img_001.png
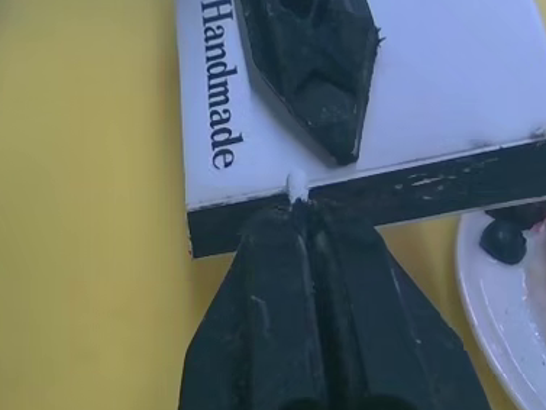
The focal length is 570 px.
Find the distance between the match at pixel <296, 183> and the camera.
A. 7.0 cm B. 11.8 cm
B
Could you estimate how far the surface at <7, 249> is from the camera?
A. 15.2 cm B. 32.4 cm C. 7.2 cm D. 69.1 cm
A
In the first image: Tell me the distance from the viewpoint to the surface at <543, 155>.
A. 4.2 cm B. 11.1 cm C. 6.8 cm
B
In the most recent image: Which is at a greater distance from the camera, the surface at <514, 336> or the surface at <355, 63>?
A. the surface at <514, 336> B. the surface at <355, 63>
A
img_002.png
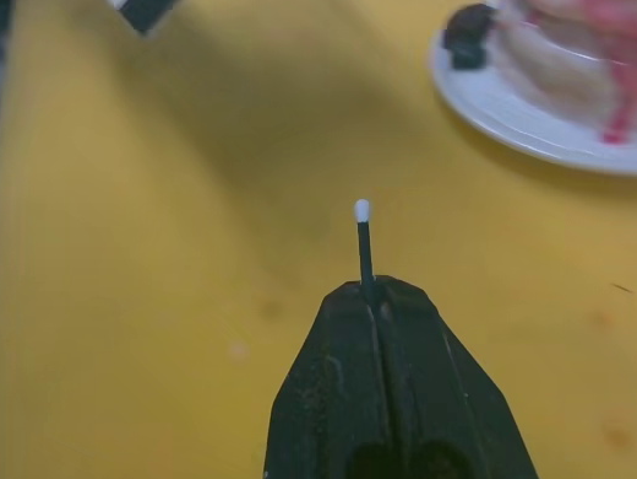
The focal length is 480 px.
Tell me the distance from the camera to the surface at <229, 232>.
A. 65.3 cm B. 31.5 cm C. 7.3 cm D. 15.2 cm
D
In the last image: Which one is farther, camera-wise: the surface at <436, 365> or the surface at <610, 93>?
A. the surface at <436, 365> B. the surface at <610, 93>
B
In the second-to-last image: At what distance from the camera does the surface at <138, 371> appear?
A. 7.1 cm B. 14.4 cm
B
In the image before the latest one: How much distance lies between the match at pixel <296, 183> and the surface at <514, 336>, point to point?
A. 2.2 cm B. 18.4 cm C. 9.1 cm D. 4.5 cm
C
